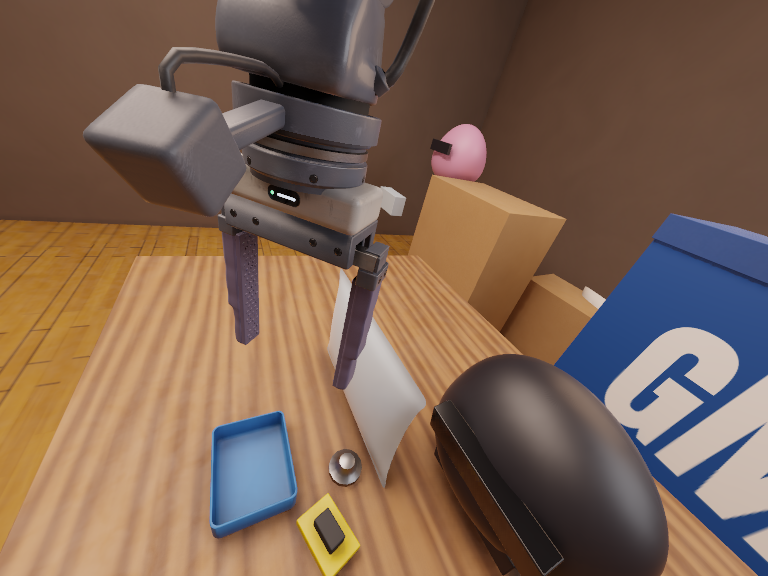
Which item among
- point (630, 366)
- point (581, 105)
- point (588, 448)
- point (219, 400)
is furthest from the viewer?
point (581, 105)

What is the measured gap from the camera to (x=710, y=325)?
2.514ft

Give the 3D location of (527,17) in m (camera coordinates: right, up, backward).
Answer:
(1.190, 2.244, -2.288)

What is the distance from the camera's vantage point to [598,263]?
1943 millimetres

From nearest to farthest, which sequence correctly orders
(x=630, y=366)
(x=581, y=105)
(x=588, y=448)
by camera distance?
(x=588, y=448) < (x=630, y=366) < (x=581, y=105)

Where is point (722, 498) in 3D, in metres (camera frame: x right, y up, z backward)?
(0.919, -0.572, -0.749)

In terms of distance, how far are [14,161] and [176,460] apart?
7.931ft

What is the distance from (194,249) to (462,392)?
6.968ft

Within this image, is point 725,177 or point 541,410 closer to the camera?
point 541,410

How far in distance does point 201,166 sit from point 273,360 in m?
0.57

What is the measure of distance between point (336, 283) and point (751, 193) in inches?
81.34

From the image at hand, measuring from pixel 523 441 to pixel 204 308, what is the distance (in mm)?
691

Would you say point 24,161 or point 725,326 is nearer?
point 725,326

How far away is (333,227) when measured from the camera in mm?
141

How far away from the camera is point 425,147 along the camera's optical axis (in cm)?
262.5

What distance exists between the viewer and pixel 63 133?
5.320 ft

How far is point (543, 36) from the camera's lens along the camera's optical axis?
218.4cm

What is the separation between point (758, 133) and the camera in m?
1.33

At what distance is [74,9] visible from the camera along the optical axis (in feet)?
4.60

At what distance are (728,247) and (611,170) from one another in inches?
56.85

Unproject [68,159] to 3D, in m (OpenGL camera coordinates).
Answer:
(-1.932, 0.787, -1.689)

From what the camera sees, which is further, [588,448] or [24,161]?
[24,161]

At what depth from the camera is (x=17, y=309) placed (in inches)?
47.88
